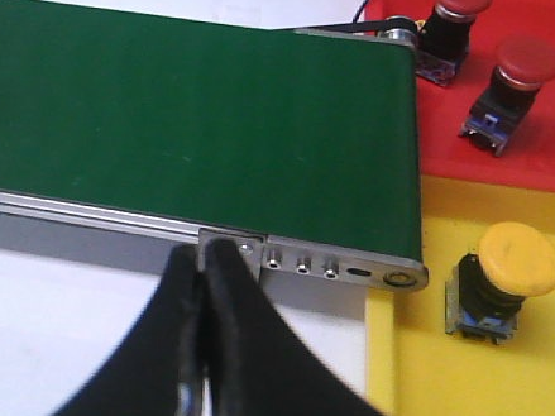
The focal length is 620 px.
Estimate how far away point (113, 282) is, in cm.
36.8
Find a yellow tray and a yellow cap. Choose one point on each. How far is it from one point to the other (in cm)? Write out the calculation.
Yellow tray: at (535, 386), depth: about 32.6 cm
Yellow cap: at (518, 259), depth: about 29.2 cm
Difference in the image plane: about 7.8 cm
Depth difference = 32.6 - 29.2 = 3.4 cm
Straight-line distance = sqrt(difference in the image plane^2 + depth difference^2) = sqrt(7.8^2 + 3.4^2) = 8.5 cm
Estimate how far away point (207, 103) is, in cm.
36.3
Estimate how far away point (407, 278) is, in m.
0.304
